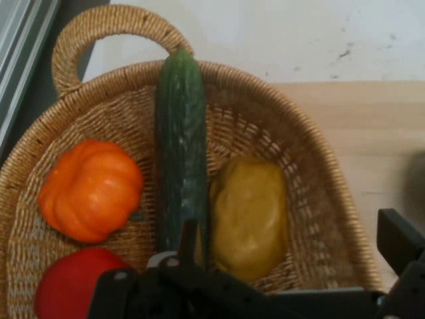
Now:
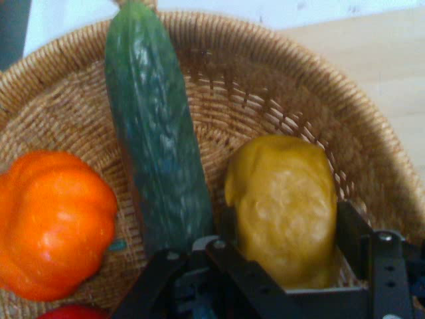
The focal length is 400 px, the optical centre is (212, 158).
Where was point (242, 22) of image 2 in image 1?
[247, 74]
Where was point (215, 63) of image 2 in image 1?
[227, 98]
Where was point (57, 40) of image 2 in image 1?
[124, 68]
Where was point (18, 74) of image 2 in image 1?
[94, 86]
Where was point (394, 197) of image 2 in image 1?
[329, 200]
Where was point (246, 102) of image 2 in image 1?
[245, 129]
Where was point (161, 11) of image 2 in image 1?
[195, 59]
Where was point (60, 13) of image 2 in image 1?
[120, 48]
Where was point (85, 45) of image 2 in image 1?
[142, 74]
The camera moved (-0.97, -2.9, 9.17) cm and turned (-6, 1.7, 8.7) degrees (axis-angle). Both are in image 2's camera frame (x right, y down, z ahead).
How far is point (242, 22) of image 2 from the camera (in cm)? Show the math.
Match in image 1: (247, 74)
Lens distortion: small
Without the rotation = (247, 74) rotated by (6, -1.7, -8.7) degrees = (219, 26)
Disparity in x = 219 − 242 = -23 px
Pixels from centre = 219 − 212 = 7 px
Depth = (focal length × move right − pixels from centre × move ahead) ÷ disparity = (400 × (-0.97) − 7 × 9.17) ÷ (-23) = (-388 − 64.19) ÷ (-23) = -452.19 ÷ (-23) = 19.7 cm
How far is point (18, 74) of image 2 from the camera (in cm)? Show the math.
Match in image 1: (94, 86)
Lens distortion: small
Without the rotation = (94, 86) rotated by (6, -1.7, -8.7) degrees = (65, 61)
Disparity in x = 65 − 18 = 47 px
Pixels from centre = 65 − 212 = -147 px
Depth = (focal length × move right − pixels from centre × move ahead) ÷ disparity = (400 × (-0.97) − (-147) × 9.17) ÷ 47 = (-388 − (-1347.99)) ÷ 47 = 959.99 ÷ 47 = 20.4 cm
